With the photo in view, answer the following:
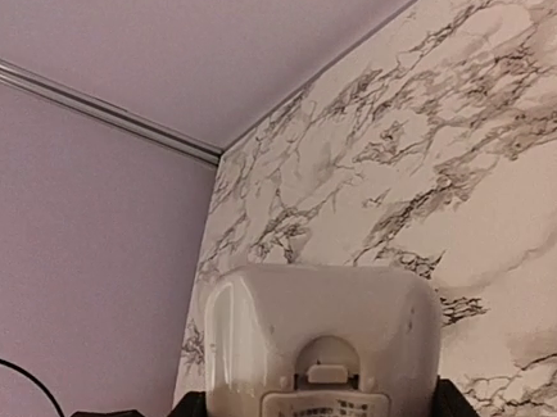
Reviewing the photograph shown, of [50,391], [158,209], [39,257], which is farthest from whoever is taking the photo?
[158,209]

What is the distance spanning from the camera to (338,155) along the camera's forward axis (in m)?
0.46

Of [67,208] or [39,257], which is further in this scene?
[67,208]

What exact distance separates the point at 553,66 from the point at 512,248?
12.8 cm

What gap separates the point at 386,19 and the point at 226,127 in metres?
0.40

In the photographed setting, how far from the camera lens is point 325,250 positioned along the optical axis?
42.5 centimetres

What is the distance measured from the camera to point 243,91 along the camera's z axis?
26.91 inches

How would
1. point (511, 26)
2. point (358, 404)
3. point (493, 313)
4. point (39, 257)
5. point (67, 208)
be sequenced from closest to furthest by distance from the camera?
point (358, 404) → point (493, 313) → point (511, 26) → point (39, 257) → point (67, 208)

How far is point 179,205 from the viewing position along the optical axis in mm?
833

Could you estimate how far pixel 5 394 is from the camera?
0.58 m

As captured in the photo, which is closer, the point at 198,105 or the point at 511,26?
the point at 511,26

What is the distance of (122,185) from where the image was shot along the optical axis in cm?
78.5

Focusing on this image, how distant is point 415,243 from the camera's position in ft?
1.06

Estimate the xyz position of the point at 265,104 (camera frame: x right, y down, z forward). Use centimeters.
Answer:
(-2.2, -16.6, 69.7)

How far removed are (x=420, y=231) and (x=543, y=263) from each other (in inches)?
4.35

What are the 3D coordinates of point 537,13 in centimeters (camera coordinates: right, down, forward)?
(19.2, -14.5, 26.8)

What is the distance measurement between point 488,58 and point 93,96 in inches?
27.37

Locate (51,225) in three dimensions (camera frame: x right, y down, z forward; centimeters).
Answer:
(-39.0, 3.2, 69.6)

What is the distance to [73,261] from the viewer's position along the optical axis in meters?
0.70

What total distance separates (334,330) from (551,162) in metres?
0.23

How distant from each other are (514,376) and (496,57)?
0.23 meters

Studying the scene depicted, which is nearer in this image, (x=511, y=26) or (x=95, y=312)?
(x=511, y=26)

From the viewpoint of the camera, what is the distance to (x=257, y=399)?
0.253 feet
